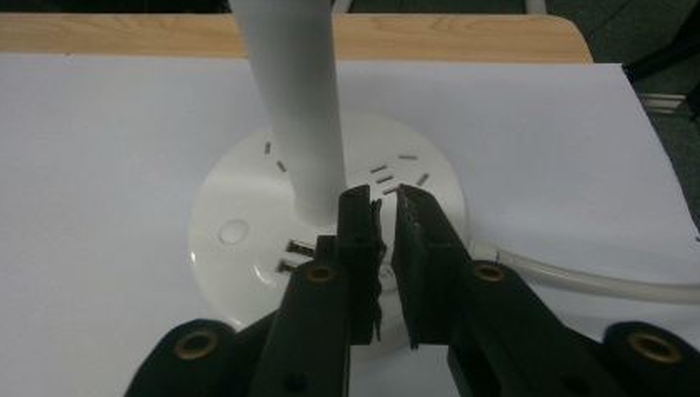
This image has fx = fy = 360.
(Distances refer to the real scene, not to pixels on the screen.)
The direct distance between the point at column 397, row 125 and the point at column 132, row 87 works out to 19.9 centimetres.
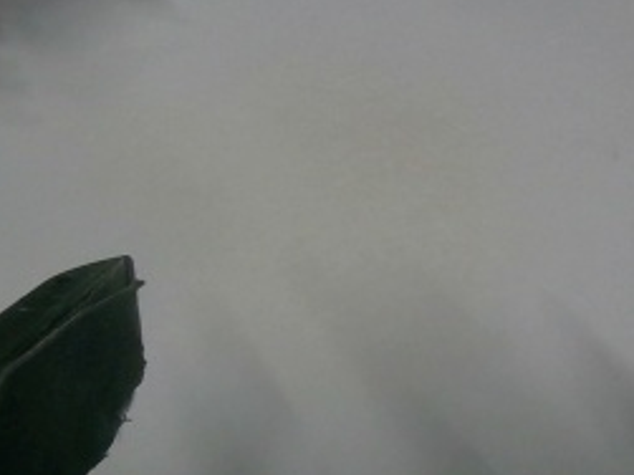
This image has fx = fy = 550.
The direct distance between the point at column 178, row 223 and the point at column 289, row 16 works out to 15.9 centimetres.
